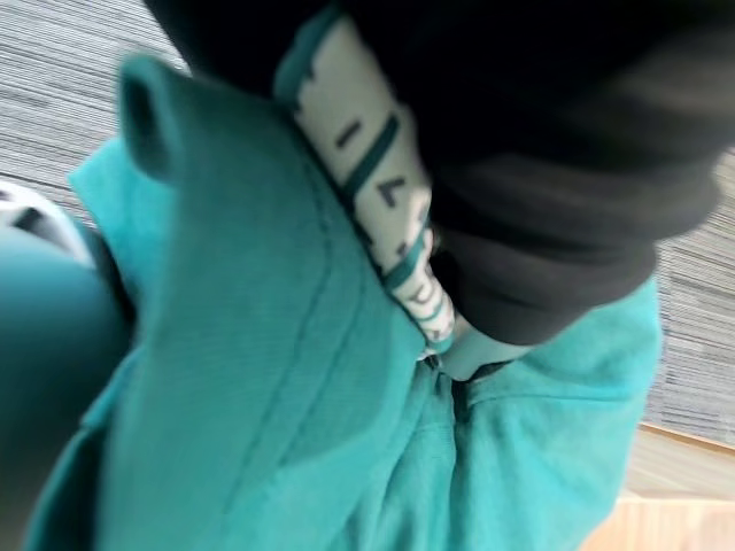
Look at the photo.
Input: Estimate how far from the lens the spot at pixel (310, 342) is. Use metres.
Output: approx. 0.064 metres
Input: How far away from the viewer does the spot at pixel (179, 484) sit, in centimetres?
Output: approx. 5.4 centimetres
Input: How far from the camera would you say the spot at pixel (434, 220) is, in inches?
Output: approx. 2.9 inches
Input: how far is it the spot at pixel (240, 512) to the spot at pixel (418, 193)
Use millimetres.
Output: approx. 68 millimetres
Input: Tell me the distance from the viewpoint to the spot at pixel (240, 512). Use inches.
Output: approx. 2.6 inches
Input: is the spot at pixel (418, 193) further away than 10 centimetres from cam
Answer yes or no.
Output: no
